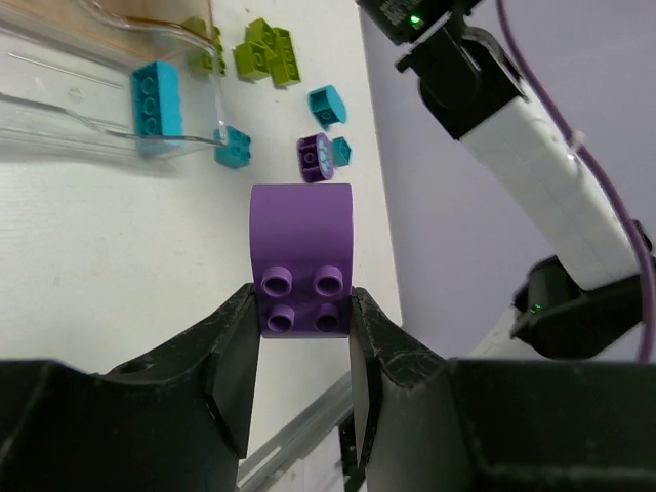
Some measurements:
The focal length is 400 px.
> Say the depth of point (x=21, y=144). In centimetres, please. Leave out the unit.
24.7
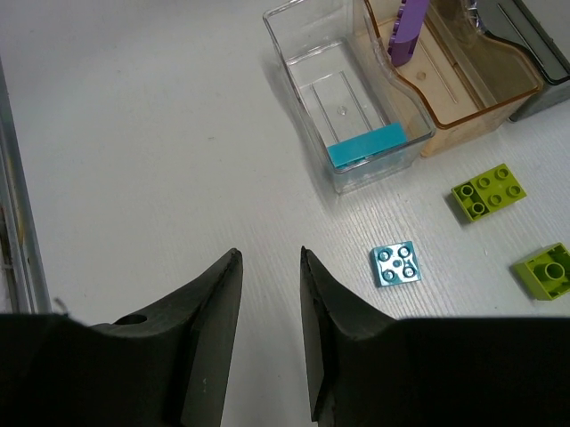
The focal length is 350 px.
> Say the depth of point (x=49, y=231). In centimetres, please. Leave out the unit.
35.1
